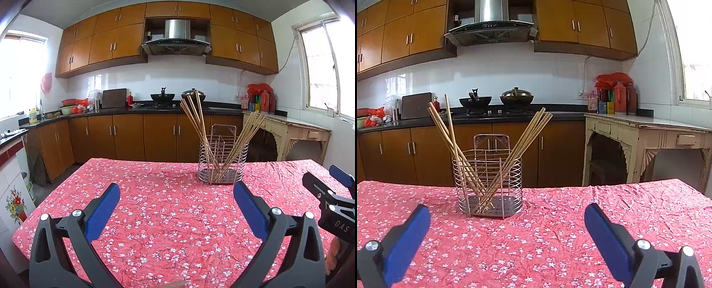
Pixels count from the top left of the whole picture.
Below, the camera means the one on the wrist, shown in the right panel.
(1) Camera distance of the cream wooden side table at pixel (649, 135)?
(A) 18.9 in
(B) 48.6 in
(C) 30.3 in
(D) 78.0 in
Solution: C
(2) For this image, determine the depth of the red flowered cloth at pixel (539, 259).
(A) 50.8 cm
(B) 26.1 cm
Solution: B
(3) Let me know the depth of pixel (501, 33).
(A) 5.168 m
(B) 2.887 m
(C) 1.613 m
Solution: C
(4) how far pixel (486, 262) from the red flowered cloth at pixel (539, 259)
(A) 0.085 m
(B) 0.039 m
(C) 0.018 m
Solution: A
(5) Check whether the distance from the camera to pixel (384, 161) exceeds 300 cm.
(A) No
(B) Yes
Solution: A
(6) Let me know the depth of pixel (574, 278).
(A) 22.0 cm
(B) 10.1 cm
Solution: A
